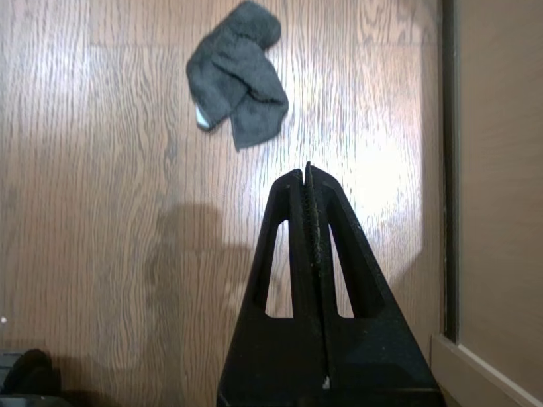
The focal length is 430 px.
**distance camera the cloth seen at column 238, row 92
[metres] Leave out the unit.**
0.578

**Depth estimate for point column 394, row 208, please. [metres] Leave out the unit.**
0.614

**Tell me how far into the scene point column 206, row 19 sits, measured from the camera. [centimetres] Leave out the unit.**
60.6

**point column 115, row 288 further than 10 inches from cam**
Yes.

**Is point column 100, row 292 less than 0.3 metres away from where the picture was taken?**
No.

